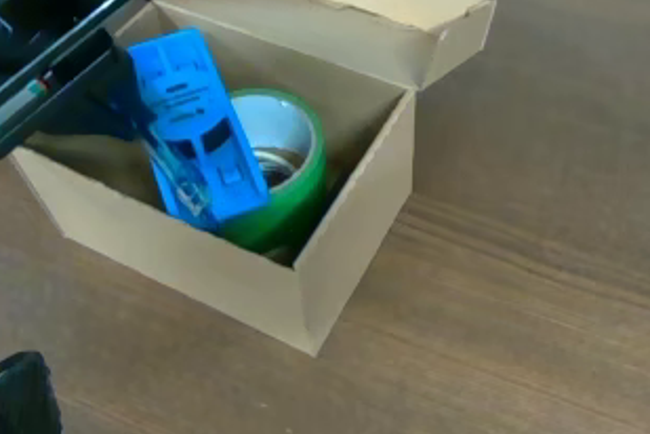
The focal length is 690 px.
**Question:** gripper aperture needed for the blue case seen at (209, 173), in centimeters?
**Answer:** 4.7 centimetres

